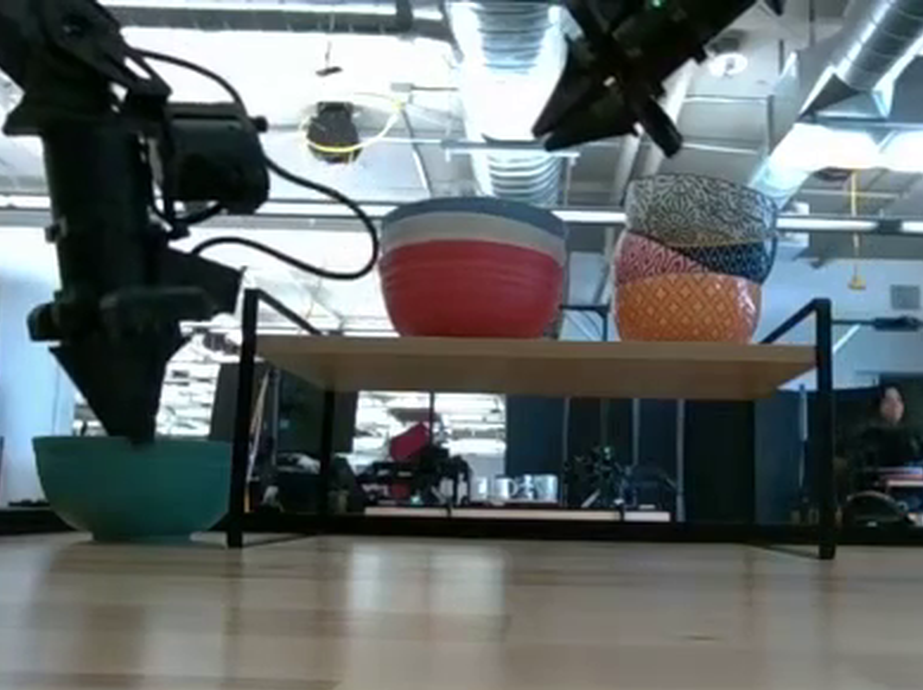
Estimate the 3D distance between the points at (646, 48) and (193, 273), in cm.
37.6
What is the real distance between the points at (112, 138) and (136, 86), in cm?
3.7
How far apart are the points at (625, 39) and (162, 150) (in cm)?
34.8
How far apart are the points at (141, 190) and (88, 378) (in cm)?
13.2
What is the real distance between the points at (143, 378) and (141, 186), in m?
0.128
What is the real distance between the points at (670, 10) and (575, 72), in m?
0.084
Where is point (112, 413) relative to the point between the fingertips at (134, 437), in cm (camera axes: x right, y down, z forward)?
-1.9, -1.6, 0.8
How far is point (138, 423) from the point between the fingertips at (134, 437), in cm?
2.9
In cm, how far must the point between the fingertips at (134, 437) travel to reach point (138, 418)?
3.1
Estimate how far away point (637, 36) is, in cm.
59.7
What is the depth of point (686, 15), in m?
0.581
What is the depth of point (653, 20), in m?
0.592
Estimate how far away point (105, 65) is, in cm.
48.1
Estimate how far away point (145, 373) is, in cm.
50.3
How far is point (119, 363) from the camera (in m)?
0.487
